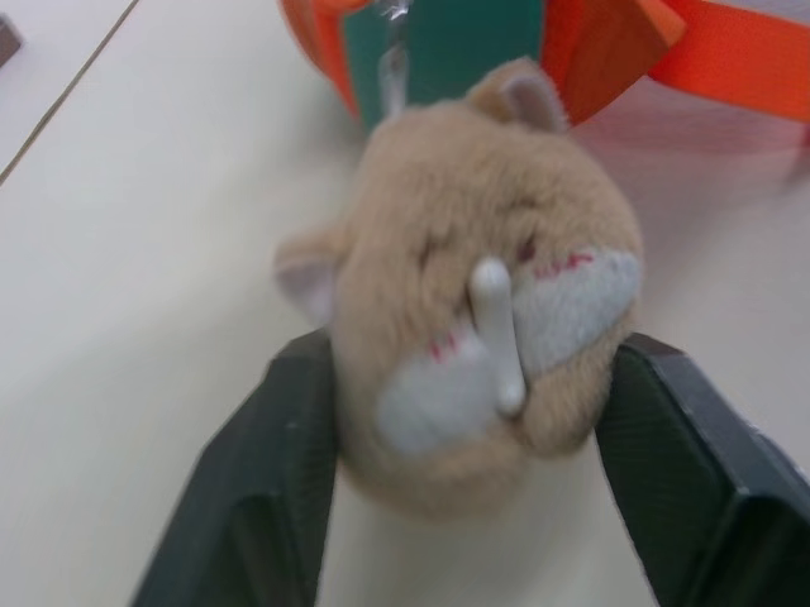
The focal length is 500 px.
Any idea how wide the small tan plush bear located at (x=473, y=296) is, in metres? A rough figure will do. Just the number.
0.06
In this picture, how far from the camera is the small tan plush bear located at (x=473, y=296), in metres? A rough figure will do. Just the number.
0.08
